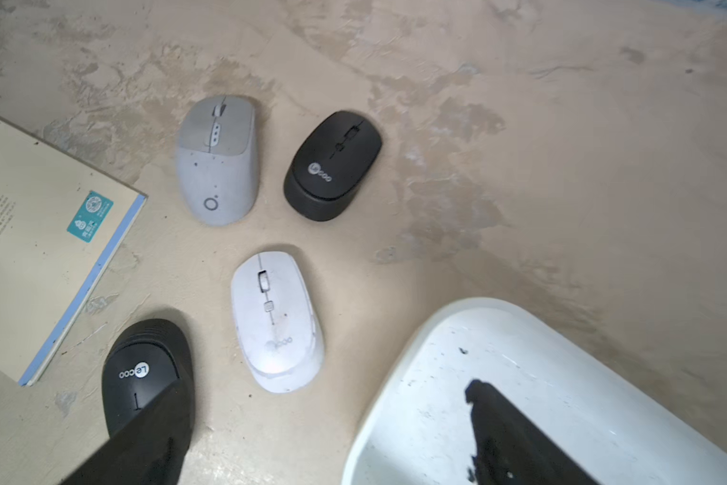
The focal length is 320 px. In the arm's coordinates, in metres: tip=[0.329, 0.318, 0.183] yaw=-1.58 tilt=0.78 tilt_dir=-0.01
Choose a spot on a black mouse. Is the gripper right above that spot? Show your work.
Black mouse: at (336, 155)
Where the gripper would land: (330, 359)
Gap right in the picture ~ 0.004 m
Gap up in the picture ~ 0.150 m
Picture right, in the arm's axes = (cos(yaw), sin(yaw)) = (cos(-1.58), sin(-1.58)) = (-0.009, -1.000)
Picture up, in the arm's axes = (-sin(yaw), cos(yaw)) = (1.000, -0.009)
Move = gap right * picture right + gap up * picture up = 0.004 * (-0.009, -1.000) + 0.150 * (1.000, -0.009) = (0.150, -0.005) m
Target = tip + move = (0.329, 0.318) + (0.150, -0.005) = (0.479, 0.313) m
Length of the move = sqrt(0.150**2 + (-0.005)**2) = 0.150 m
Lined up (within 0.02 m)? 0.150 >= 0.02, so no
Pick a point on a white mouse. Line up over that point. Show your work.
White mouse: at (279, 334)
Where the gripper would land: (330, 359)
Gap right in the picture ~ -0.038 m
Gap up in the picture ~ 0.018 m
Picture right, in the arm's axes = (cos(yaw), sin(yaw)) = (cos(-1.58), sin(-1.58)) = (-0.009, -1.000)
Picture up, in the arm's axes = (-sin(yaw), cos(yaw)) = (1.000, -0.009)
Move = gap right * picture right + gap up * picture up = -0.038 * (-0.009, -1.000) + 0.018 * (1.000, -0.009) = (0.018, 0.038) m
Target = tip + move = (0.329, 0.318) + (0.018, 0.038) = (0.347, 0.356) m
Length of the move = sqrt(0.018**2 + 0.038**2) = 0.042 m
Lined up already (within 0.02 m)? 0.042 >= 0.02, so no
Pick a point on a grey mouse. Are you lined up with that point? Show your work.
Grey mouse: at (216, 139)
Where the gripper would land: (330, 359)
Gap right in the picture ~ -0.095 m
Gap up in the picture ~ 0.158 m
Picture right, in the arm's axes = (cos(yaw), sin(yaw)) = (cos(-1.58), sin(-1.58)) = (-0.009, -1.000)
Picture up, in the arm's axes = (-sin(yaw), cos(yaw)) = (1.000, -0.009)
Move = gap right * picture right + gap up * picture up = -0.095 * (-0.009, -1.000) + 0.158 * (1.000, -0.009) = (0.159, 0.094) m
Target = tip + move = (0.329, 0.318) + (0.159, 0.094) = (0.488, 0.412) m
Length of the move = sqrt(0.159**2 + 0.094**2) = 0.185 m
Lined up (within 0.02 m)? 0.185 >= 0.02, so no
